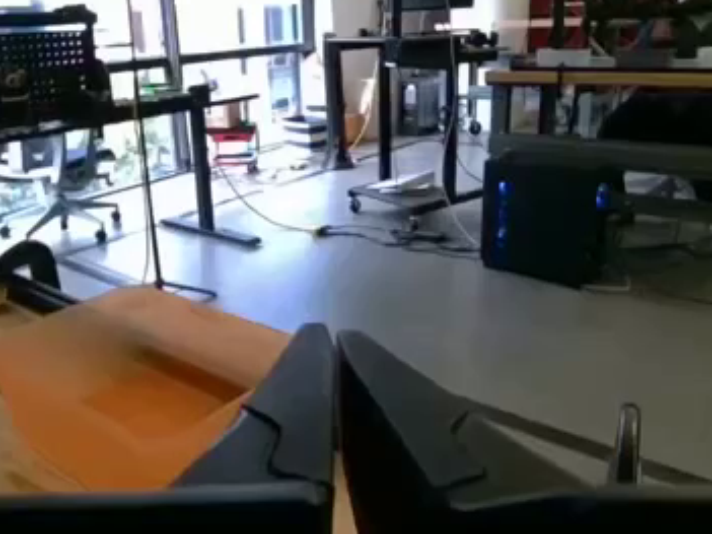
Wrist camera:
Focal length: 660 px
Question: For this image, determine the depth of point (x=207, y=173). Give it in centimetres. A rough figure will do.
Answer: 357 centimetres.

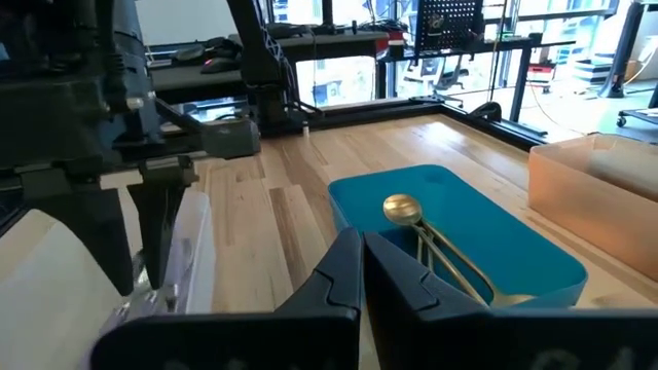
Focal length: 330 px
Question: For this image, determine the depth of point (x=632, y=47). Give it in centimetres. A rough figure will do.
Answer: 375 centimetres.

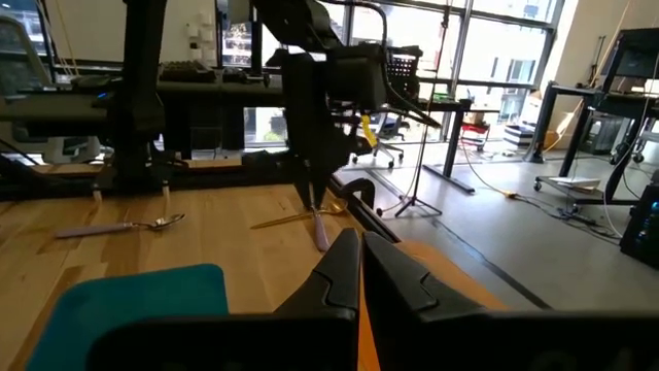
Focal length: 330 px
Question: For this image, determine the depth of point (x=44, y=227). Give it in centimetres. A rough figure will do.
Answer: 48 centimetres.

